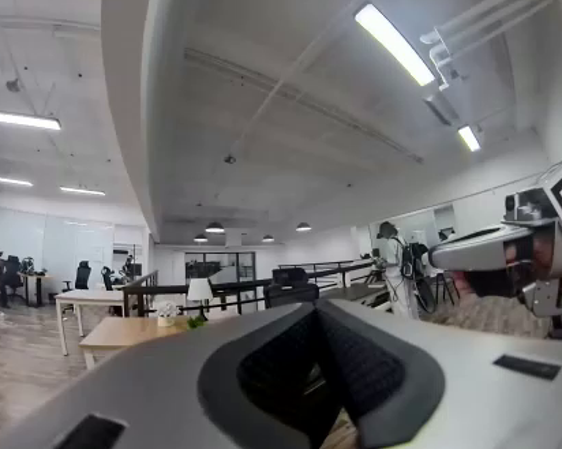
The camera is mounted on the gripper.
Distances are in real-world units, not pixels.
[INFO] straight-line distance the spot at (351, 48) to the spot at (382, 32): 2 feet
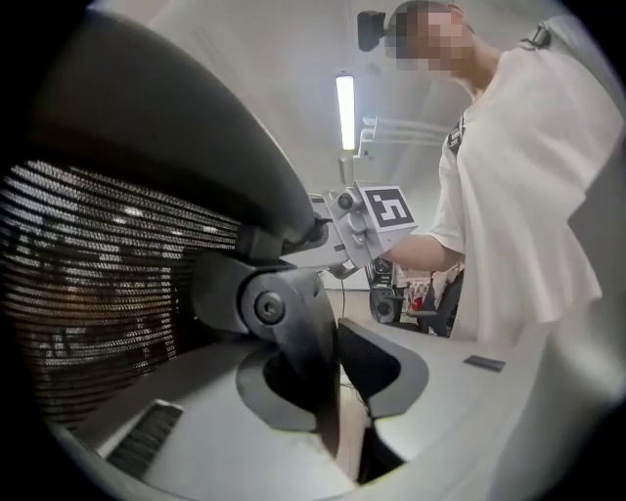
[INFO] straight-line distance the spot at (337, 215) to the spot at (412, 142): 9 feet
